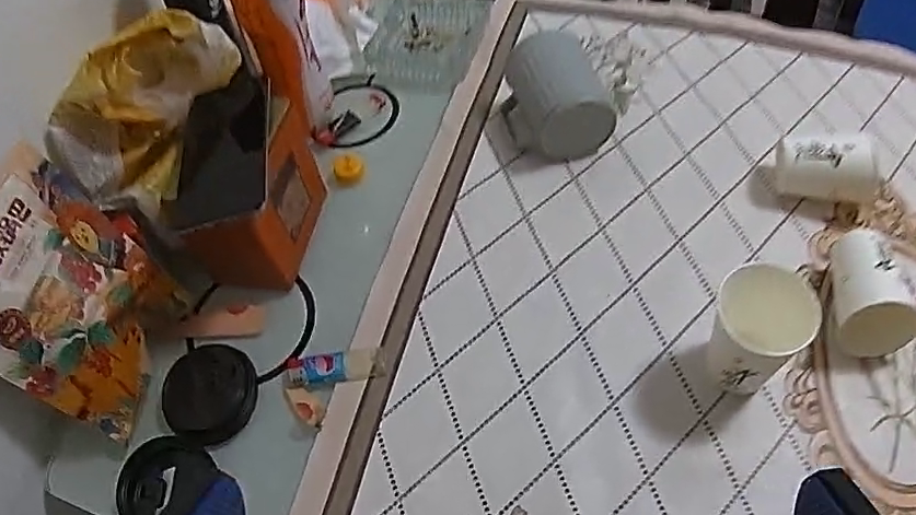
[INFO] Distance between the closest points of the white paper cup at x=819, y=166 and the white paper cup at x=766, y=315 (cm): 15.3
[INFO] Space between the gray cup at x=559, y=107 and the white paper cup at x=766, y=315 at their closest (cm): 20.9
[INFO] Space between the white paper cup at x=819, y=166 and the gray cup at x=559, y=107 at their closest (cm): 15.0
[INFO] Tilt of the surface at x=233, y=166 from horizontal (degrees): 2
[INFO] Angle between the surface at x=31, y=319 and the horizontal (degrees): 57
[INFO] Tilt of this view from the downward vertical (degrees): 36
